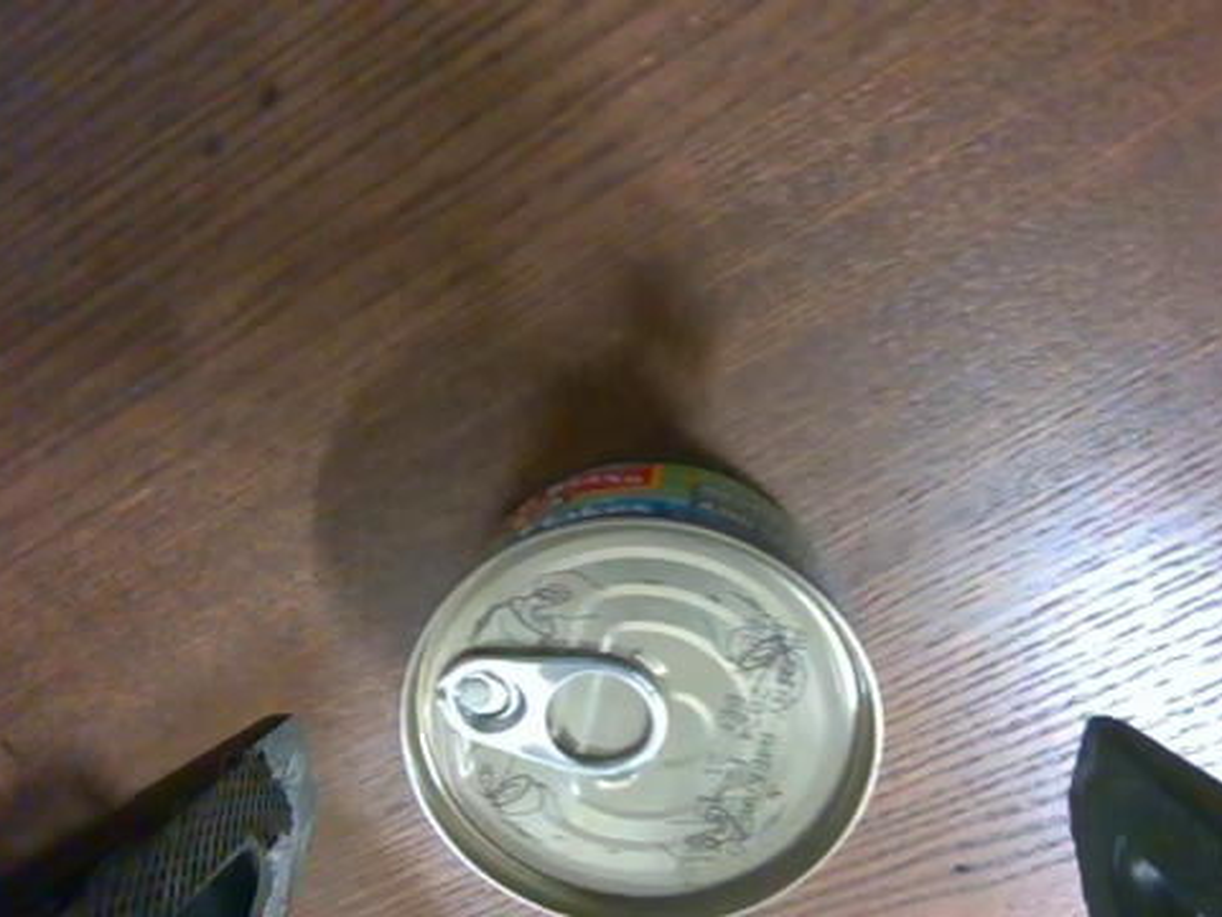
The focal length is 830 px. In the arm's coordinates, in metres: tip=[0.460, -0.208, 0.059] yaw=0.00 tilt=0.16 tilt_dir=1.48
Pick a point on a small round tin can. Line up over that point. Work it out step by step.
Small round tin can: pixel (640, 704)
Spot straight below the gripper: (695, 619)
Gap right in the image ≈ -0.008 m
Gap up in the image ≈ -0.015 m
Image right, in the arm's axes = (cos(yaw), sin(yaw)) = (cos(0.00), sin(0.00)) = (1.000, 0.000)
Image up, in the arm's axes = (-sin(yaw), cos(yaw)) = (0.000, 1.000)
Move = gap right · image right + gap up · image up = -0.008 · (1.000, 0.000) + (-0.015) · (0.000, 1.000) = (-0.008, -0.015) m
Target = tip + move = (0.460, -0.208) + (-0.008, -0.015) = (0.452, -0.223) m
Length of the move = √((-0.008)² + (-0.015)²) = 0.017 m
Lined up to begin with (within 0.02 m)? 0.017 < 0.02, so yes
